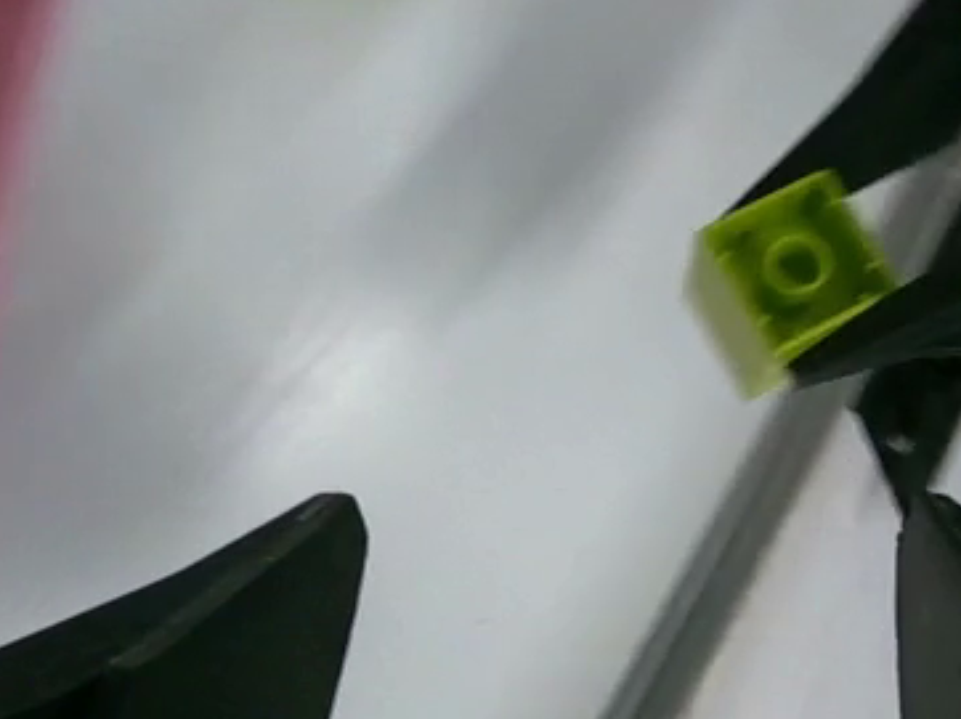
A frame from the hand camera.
Input: If the yellow-green lego @ (784, 269) were pushed sideways toward the image's nearest edge, would it go right or left?
Output: right
Input: Which image half, left or right, should the arm drop a lid in so it is on the other side from the yellow-green lego @ (784, 269)?
Output: left
